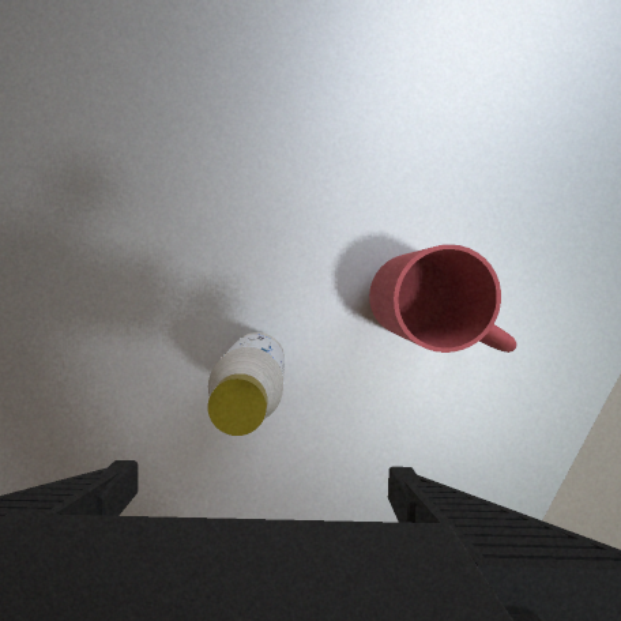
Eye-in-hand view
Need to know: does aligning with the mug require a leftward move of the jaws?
nope

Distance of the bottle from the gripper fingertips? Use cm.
8.4

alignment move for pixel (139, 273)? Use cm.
left 11.9, up 7.8

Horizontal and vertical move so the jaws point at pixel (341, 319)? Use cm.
right 4.7, up 3.9

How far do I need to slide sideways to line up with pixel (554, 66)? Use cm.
right 21.5

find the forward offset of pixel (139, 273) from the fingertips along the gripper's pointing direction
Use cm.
21.8

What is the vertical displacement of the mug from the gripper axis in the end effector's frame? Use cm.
up 5.5

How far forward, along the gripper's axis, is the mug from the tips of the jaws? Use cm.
21.9

